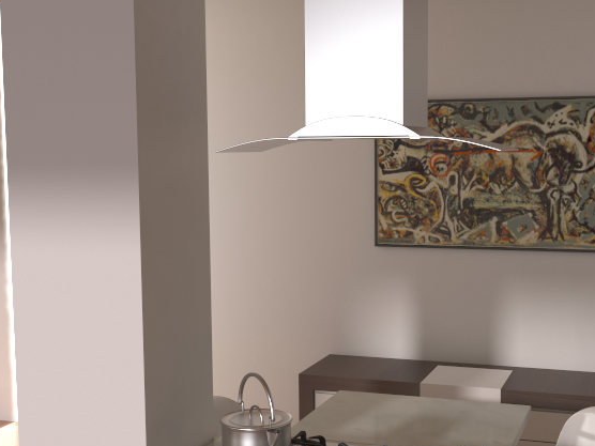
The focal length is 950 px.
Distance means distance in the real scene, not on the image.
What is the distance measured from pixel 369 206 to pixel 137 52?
2994 millimetres

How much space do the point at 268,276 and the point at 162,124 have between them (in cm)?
305

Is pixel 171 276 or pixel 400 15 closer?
pixel 400 15

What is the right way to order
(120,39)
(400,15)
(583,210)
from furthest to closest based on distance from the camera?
(583,210) → (120,39) → (400,15)

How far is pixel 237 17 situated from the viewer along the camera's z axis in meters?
5.48

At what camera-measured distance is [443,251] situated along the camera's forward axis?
515 centimetres

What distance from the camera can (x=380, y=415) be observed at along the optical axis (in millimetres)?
3609

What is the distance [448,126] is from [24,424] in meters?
3.10

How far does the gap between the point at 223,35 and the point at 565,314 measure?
248 centimetres

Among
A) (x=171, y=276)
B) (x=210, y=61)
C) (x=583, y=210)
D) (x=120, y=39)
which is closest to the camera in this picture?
(x=120, y=39)

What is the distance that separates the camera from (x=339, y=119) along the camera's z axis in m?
2.30

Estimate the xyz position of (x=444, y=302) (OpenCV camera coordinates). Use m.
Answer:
(0.81, 0.43, 5.17)

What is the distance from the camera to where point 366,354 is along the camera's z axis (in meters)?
5.36

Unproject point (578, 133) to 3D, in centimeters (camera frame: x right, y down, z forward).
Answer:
(144, -46, 484)

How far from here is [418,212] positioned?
517 cm

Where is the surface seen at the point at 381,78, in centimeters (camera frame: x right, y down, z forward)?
(20, -34, 226)

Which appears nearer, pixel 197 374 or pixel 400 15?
pixel 400 15

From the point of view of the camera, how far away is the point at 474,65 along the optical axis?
5.01m

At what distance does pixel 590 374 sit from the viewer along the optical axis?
4.82 m

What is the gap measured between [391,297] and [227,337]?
1.05 metres

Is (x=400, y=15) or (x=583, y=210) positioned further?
(x=583, y=210)

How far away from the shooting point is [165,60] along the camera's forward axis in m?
2.55

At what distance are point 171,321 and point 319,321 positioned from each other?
9.47 feet
